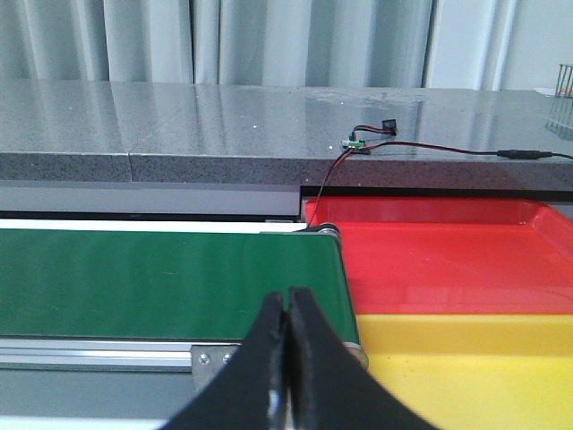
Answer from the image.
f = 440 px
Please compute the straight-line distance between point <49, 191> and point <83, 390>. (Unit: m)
0.358 metres.
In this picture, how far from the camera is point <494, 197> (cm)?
59.7 centimetres.
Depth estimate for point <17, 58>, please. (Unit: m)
1.127 metres.
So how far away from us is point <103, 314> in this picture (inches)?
12.2 inches.
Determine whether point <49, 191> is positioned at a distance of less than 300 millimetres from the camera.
Nope.
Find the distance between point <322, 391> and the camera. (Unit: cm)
7.0 centimetres.
